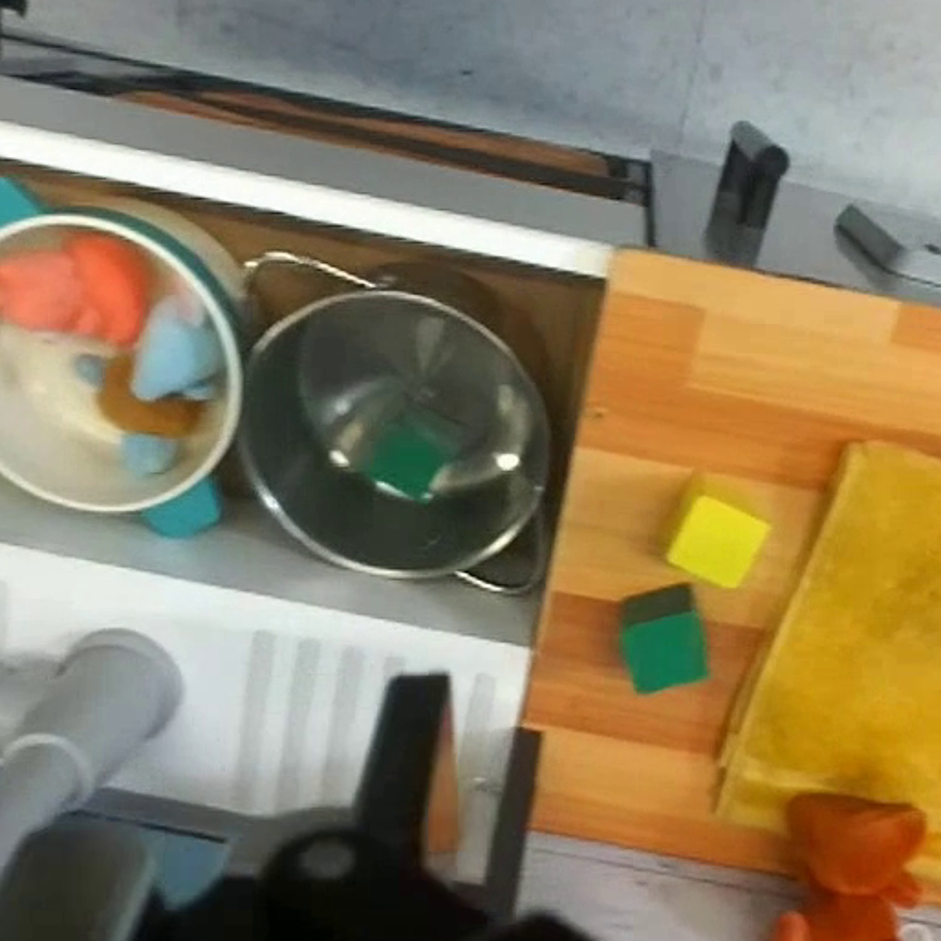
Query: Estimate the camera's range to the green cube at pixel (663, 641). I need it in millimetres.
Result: 526 millimetres
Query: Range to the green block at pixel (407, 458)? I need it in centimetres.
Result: 59.6 centimetres
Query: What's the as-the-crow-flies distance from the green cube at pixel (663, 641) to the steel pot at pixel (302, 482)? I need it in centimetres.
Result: 17.1 centimetres
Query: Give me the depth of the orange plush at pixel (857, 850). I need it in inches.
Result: 20.5 inches
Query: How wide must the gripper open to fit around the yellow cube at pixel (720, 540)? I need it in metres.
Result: 0.033 metres
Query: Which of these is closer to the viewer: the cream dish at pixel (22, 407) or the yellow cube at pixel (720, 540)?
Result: the yellow cube
